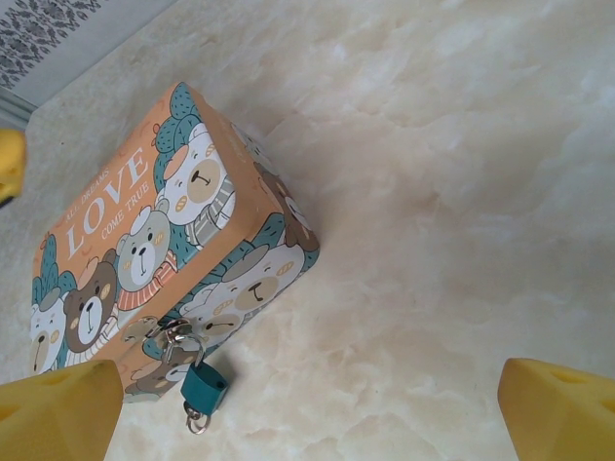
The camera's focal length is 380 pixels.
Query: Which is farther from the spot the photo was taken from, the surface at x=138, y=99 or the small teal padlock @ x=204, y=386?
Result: The surface at x=138, y=99.
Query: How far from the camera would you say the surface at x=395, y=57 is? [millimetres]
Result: Approx. 239 mm.
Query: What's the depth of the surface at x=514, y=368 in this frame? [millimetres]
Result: Approx. 88 mm.
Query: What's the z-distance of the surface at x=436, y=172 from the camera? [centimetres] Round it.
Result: Approx. 20 cm.
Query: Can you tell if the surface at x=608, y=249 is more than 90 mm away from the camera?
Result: Yes.
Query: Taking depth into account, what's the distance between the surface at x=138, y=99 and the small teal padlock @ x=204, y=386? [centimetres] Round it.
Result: Approx. 36 cm.
